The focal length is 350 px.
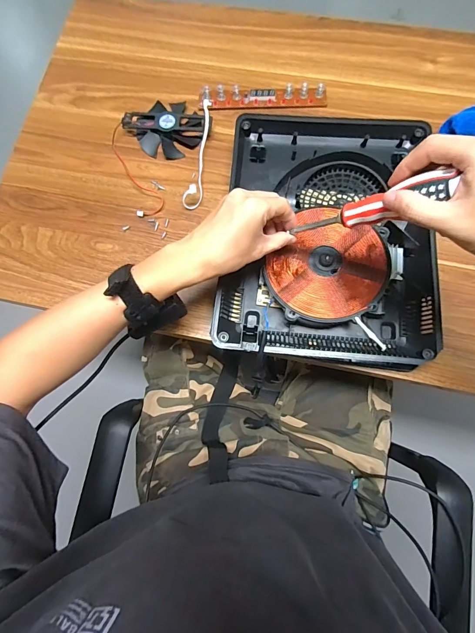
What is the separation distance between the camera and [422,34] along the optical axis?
1.966 ft

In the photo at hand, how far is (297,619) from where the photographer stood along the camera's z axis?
25.4cm

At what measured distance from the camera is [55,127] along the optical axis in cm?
57.3

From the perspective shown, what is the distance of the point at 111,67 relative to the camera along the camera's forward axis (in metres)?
0.609

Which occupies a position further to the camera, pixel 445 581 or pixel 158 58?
pixel 158 58

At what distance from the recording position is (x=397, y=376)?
460mm

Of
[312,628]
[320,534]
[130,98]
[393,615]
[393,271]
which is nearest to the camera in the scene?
[312,628]

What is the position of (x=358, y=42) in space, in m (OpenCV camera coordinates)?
(0.209, -0.472, 0.596)

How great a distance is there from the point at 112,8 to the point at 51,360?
68.6cm

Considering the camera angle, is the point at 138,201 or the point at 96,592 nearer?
the point at 96,592

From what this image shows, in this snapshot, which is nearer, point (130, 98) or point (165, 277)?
point (165, 277)

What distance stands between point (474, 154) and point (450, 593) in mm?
532

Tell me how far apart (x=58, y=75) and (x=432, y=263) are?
67.9cm

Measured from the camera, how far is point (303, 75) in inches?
22.91

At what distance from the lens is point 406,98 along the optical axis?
0.565 m

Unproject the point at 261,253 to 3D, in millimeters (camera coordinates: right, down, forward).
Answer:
(27, -70, 385)

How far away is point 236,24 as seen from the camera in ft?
2.028

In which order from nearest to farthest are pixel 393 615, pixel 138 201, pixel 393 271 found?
1. pixel 393 615
2. pixel 393 271
3. pixel 138 201

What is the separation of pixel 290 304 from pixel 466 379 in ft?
0.830

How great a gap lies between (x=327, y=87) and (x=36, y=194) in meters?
0.505

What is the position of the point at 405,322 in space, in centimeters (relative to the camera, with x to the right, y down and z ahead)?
(22.1, 0.8, 45.5)

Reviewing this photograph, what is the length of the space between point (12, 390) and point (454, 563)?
57.6 cm

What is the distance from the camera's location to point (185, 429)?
60.7 centimetres
